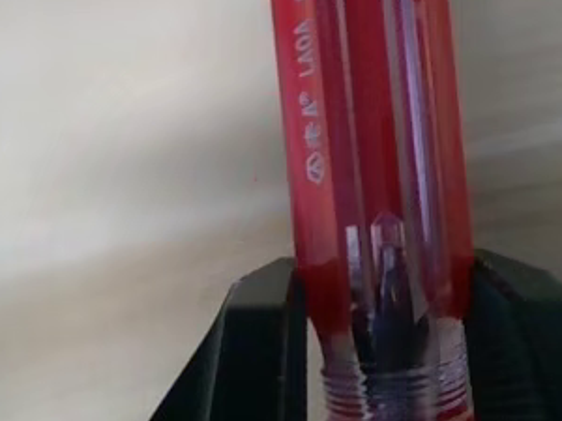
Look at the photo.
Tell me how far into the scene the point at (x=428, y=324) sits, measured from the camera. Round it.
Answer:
about 9 centimetres
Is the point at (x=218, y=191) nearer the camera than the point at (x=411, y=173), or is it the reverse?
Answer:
the point at (x=411, y=173)
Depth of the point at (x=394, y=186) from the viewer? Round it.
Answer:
about 9 centimetres
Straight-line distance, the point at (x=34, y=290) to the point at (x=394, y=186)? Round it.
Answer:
about 7 centimetres
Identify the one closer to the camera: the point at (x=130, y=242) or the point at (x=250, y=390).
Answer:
the point at (x=250, y=390)
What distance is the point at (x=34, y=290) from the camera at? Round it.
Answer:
about 12 centimetres
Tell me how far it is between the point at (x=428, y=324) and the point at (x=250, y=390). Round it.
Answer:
about 3 centimetres
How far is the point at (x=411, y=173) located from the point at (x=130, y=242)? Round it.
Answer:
about 5 centimetres
